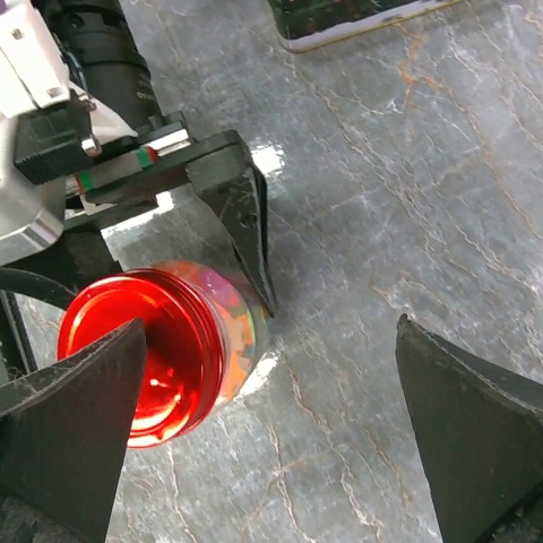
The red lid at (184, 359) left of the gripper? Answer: Yes.
